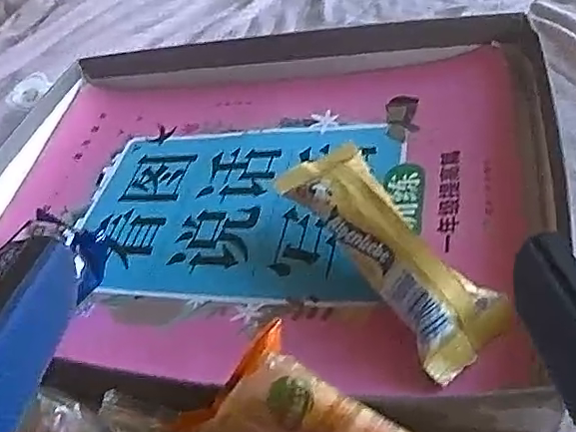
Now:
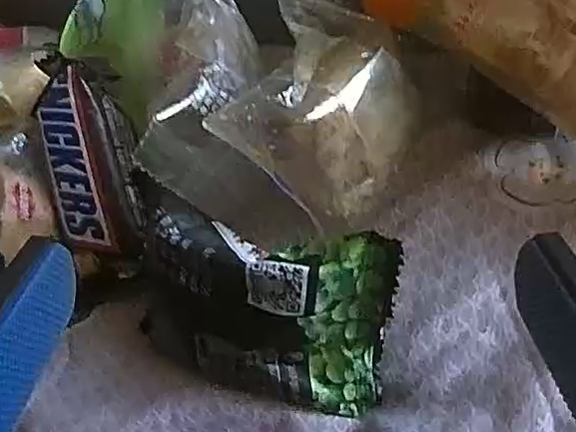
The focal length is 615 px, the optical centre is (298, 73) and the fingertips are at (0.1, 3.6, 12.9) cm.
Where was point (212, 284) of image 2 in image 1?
out of view
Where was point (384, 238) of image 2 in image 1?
out of view
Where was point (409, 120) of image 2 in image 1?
out of view
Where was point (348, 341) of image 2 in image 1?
out of view
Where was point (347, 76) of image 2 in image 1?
out of view
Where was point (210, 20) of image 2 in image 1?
[54, 426]
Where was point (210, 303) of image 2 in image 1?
out of view
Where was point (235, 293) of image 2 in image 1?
out of view
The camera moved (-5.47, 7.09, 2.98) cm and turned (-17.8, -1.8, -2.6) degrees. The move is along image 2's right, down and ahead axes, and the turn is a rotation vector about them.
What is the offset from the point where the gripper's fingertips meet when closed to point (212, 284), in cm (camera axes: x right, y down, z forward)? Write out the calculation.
Match in image 1: out of view, so can't triangulate
Estimated depth ≈ 12.9 cm
Right of the camera ≈ -1.9 cm
Down from the camera ≈ 4.6 cm
From the fingertips = (right, down, depth) - fingertips = (-1.9, 4.6, 12.9) - (0.1, 3.6, 12.9) = (-2.0, 1.0, 0.0) cm
Would the fingertips close on that exact spot? maybe
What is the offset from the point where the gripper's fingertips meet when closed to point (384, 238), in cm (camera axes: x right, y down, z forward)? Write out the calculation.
Match in image 1: out of view, so can't triangulate
Estimated depth ≈ 12.2 cm
Right of the camera ≈ 1.8 cm
Down from the camera ≈ 3.4 cm
From the fingertips = (right, down, depth) - fingertips = (1.8, 3.4, 12.2) - (0.1, 3.6, 12.9) = (1.7, -0.2, -0.7) cm
Would the fingertips close on that exact spot? yes
